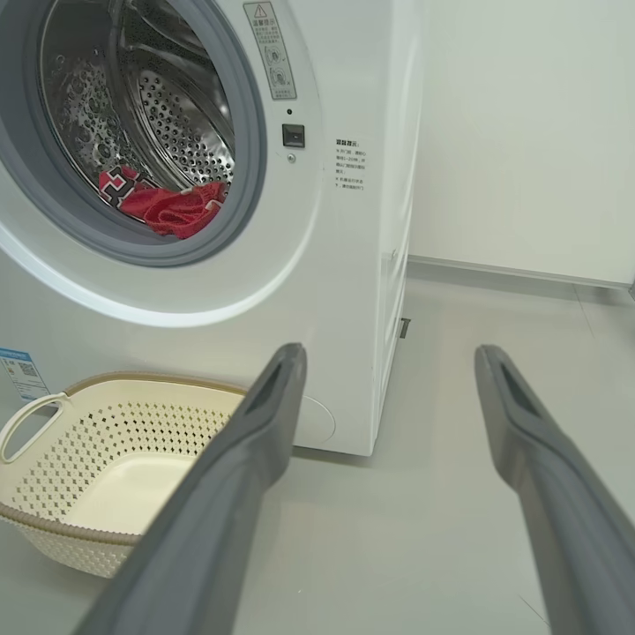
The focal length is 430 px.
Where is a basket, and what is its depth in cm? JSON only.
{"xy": [81, 488], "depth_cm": 56.6}
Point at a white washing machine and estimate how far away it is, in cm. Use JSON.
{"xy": [254, 95], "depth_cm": 40.1}
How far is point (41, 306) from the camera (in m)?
0.555
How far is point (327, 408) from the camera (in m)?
0.591
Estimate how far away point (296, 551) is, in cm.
54.0
